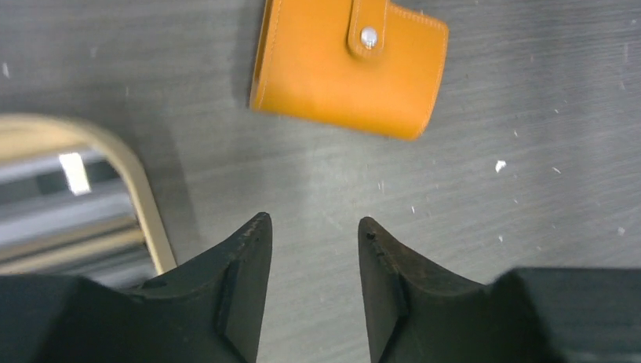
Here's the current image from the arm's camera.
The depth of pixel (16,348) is 0.030 meters.
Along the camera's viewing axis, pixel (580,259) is 0.325 meters out.
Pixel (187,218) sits 0.194 meters from the camera.
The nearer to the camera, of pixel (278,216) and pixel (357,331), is pixel (278,216).
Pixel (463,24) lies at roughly 0.228 meters from the camera.
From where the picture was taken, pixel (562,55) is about 0.264 meters away.
